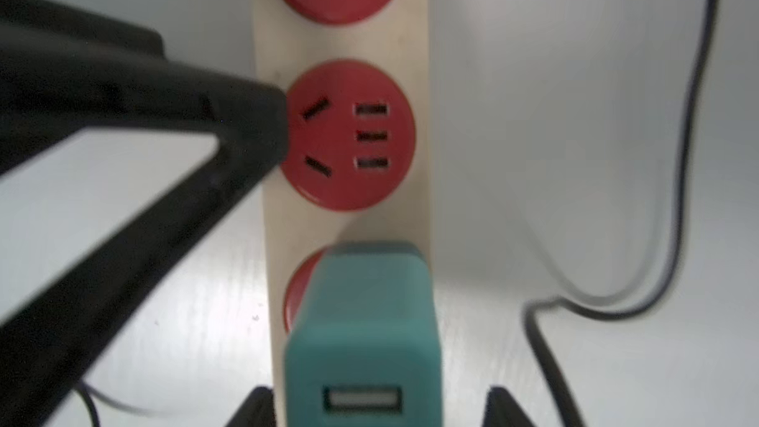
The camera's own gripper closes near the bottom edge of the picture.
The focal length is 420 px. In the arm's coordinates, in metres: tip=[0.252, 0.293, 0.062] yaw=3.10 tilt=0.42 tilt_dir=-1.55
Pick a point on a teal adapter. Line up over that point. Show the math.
Teal adapter: pixel (363, 341)
Spot straight below the gripper: (379, 407)
Offset right in the image ≈ -0.003 m
Offset up in the image ≈ 0.026 m
Image right, in the arm's axes = (cos(yaw), sin(yaw)) = (cos(3.10), sin(3.10)) = (-0.999, 0.042)
Image up, in the arm's axes = (-sin(yaw), cos(yaw)) = (-0.042, -0.999)
Move = offset right * image right + offset up * image up = -0.003 * (-0.999, 0.042) + 0.026 * (-0.042, -0.999) = (0.002, -0.026) m
Target = tip + move = (0.252, 0.293) + (0.002, -0.026) = (0.254, 0.267) m
Length of the move = sqrt(0.002^2 + (-0.026)^2) = 0.026 m
Lined up before the move (within 0.02 m)? 0.026 >= 0.02, so no
